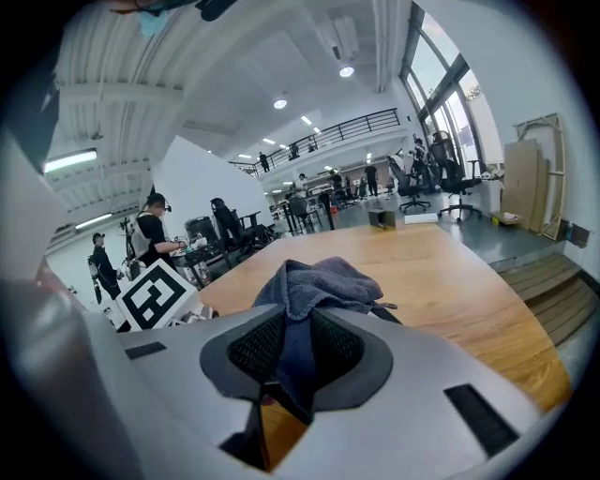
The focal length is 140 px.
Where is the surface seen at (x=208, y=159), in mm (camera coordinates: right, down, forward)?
(-2611, -2175, 3325)

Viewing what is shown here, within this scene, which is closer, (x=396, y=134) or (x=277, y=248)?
(x=277, y=248)

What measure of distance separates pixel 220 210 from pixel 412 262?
2.293 m

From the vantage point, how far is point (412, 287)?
10.23 inches

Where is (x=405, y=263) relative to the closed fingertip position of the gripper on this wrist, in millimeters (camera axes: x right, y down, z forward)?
(307, 26, 240)

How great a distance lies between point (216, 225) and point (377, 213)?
3.638m

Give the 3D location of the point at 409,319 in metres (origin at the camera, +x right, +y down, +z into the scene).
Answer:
(0.194, 0.148, 0.194)

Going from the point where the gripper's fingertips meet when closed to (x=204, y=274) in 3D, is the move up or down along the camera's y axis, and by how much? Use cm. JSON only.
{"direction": "down", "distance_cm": 45.1}

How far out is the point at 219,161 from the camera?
12.118ft

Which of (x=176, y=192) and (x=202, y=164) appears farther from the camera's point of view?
(x=202, y=164)

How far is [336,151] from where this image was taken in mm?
5408

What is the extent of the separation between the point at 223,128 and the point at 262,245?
5729mm

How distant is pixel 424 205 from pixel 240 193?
491.8 centimetres

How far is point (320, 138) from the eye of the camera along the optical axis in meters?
5.492

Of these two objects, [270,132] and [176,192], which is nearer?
[176,192]

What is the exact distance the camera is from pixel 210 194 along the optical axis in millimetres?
3257

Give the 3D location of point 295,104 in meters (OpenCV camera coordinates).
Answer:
(-0.191, -5.411, 4.561)

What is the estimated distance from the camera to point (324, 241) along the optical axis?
75.3 centimetres

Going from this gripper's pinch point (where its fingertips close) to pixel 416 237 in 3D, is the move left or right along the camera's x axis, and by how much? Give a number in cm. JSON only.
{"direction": "right", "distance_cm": 46.0}

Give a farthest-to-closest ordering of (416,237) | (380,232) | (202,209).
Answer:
(202,209), (380,232), (416,237)

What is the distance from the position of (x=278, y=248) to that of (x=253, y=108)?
656.2 cm

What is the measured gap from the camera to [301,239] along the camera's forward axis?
0.928 m

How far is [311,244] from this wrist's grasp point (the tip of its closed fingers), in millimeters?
667

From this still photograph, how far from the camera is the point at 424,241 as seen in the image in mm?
415

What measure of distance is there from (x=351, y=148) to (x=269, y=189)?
4.042 m

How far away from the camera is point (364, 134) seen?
479.1 centimetres

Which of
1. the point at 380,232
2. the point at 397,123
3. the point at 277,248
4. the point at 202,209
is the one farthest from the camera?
the point at 397,123
